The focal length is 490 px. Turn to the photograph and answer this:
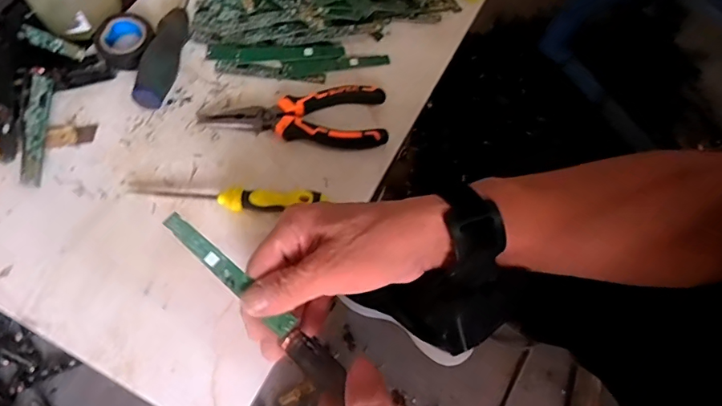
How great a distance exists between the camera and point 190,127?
0.419 m

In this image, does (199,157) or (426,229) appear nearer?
(426,229)

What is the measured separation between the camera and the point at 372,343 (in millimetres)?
765

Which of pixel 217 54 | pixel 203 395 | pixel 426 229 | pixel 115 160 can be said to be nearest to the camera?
pixel 426 229

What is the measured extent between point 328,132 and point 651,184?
237 mm

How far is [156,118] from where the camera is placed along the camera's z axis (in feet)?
1.378

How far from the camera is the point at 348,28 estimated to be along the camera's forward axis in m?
0.455

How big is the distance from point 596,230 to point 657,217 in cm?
4.0

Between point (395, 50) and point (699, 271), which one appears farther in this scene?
point (395, 50)

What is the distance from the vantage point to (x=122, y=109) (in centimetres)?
41.9

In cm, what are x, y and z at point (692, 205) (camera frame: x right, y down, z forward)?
(21.0, 0.1, 31.1)

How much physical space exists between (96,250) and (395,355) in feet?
1.672

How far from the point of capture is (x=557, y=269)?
325mm

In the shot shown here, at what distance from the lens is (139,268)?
1.196 ft

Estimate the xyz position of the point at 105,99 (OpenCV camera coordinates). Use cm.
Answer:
(-21.9, -8.8, 42.2)

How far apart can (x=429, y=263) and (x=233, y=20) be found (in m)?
0.303

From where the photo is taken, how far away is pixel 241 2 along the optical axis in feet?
1.533

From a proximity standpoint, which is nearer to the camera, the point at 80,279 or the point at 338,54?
the point at 80,279

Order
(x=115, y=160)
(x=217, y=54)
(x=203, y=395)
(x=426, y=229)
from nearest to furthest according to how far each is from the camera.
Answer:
(x=426, y=229), (x=203, y=395), (x=115, y=160), (x=217, y=54)

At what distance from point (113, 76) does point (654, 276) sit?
0.452m

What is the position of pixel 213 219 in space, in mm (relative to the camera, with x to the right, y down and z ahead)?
(-115, 13, 382)

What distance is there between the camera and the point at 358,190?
40.9cm

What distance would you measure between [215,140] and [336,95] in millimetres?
111
